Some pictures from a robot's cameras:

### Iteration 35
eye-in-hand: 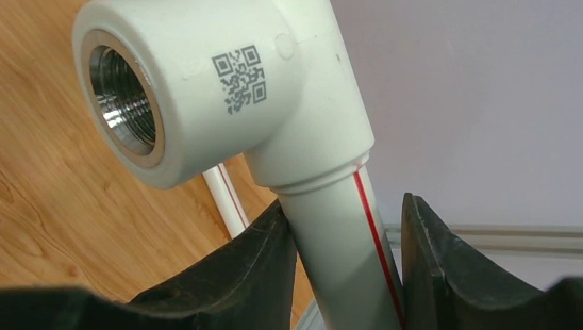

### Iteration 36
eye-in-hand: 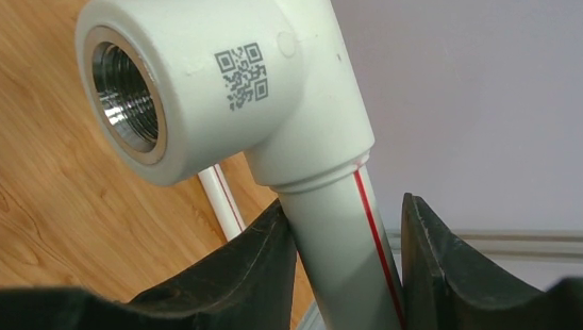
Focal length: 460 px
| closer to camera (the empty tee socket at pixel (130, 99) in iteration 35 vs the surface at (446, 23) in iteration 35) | The empty tee socket at pixel (130, 99) in iteration 35. |
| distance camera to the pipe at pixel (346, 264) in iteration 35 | 12.2 cm. |
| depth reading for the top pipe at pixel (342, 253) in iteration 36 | 11.9 cm. |
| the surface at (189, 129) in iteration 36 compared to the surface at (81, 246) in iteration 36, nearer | The surface at (189, 129) in iteration 36. |
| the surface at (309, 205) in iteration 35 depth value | 11.8 cm. |
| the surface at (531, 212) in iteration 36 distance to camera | 55.8 cm. |
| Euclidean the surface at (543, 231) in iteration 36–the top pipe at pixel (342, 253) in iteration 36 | 55.2 cm. |
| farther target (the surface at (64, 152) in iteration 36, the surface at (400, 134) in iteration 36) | The surface at (400, 134) in iteration 36. |
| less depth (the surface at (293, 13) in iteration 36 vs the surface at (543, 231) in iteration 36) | The surface at (293, 13) in iteration 36. |
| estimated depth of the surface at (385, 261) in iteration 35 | 12.4 cm. |
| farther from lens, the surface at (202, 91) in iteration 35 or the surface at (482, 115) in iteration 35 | The surface at (482, 115) in iteration 35. |
